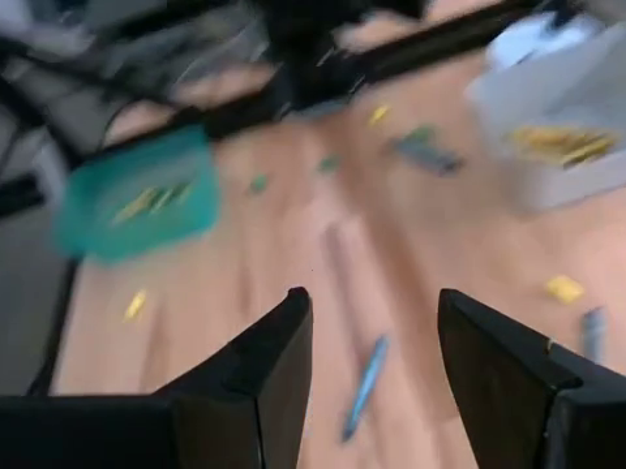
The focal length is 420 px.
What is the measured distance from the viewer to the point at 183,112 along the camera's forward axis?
1.939ft

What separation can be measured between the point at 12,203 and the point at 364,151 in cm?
54.5

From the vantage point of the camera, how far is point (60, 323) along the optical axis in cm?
50.9

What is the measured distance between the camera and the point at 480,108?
408 mm

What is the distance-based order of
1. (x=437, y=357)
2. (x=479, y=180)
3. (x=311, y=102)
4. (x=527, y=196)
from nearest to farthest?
1. (x=437, y=357)
2. (x=527, y=196)
3. (x=479, y=180)
4. (x=311, y=102)

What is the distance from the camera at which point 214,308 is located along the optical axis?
1.497 feet

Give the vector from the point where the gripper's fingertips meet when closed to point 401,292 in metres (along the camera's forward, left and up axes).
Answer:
(0.291, -0.067, -0.037)

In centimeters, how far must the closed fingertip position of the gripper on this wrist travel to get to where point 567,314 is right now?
30.7

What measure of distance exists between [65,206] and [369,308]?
15.73 inches

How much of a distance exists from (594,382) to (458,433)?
297mm

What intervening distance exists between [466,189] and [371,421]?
255 mm

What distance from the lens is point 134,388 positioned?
0.428 meters

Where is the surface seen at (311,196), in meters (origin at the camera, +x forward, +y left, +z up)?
(0.510, 0.001, 0.046)

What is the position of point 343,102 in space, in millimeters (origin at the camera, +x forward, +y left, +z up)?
(593, -44, 186)

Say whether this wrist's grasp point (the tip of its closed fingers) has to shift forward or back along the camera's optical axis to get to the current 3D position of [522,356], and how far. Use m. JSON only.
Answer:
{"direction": "back", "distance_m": 0.041}

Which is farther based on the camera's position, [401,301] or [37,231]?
[37,231]

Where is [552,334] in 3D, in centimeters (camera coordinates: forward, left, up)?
(33.5, -19.8, -8.2)

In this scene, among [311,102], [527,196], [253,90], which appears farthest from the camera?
[253,90]

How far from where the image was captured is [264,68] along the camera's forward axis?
0.709 metres

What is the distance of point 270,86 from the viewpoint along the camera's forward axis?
25.24 inches

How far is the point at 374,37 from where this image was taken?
0.666 m

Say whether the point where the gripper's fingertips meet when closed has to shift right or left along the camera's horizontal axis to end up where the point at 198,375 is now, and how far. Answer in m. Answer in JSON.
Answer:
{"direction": "left", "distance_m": 0.035}

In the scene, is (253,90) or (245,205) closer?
(245,205)

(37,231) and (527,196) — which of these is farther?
(37,231)

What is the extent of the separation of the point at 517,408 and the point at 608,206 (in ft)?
1.336

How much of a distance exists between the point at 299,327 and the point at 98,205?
0.590 meters

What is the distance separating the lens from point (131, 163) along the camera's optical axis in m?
0.580
